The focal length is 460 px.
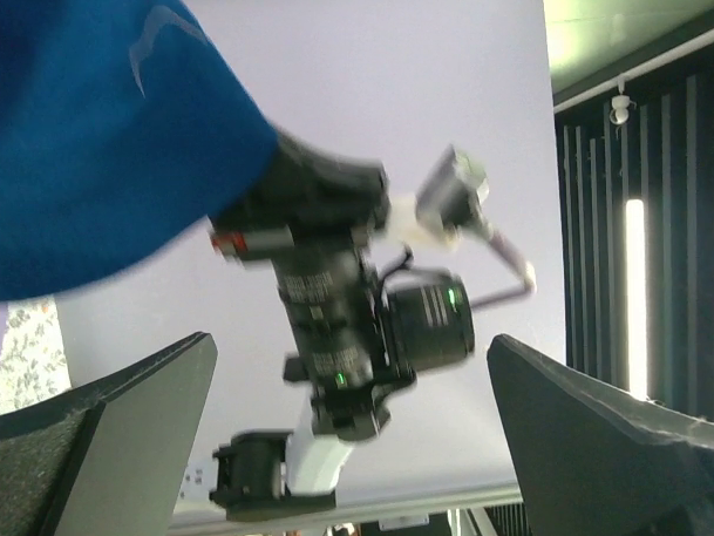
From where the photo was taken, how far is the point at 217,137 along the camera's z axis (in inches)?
8.82

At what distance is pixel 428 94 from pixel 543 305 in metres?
0.447

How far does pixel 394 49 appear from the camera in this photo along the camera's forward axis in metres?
0.797

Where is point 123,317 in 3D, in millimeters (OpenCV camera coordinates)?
(-439, 93, 853)

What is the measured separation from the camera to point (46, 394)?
2.433 feet

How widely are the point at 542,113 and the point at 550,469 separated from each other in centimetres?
83.7

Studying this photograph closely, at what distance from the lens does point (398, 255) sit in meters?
0.845

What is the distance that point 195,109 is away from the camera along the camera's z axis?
21.5 centimetres

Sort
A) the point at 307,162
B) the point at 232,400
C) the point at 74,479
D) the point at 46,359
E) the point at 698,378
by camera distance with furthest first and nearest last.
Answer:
the point at 698,378 → the point at 232,400 → the point at 46,359 → the point at 307,162 → the point at 74,479

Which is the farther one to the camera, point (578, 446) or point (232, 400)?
point (232, 400)

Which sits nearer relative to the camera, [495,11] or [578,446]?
[578,446]

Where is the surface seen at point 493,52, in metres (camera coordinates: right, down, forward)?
(0.239, -0.379, 0.798)

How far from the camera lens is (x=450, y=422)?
2.849 ft

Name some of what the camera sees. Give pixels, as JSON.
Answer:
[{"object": "navy hat", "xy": [88, 129]}]

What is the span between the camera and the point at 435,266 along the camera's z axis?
0.829 m

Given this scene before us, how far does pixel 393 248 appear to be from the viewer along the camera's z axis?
84.4 centimetres

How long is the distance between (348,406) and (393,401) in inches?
22.47

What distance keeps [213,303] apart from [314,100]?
416 mm
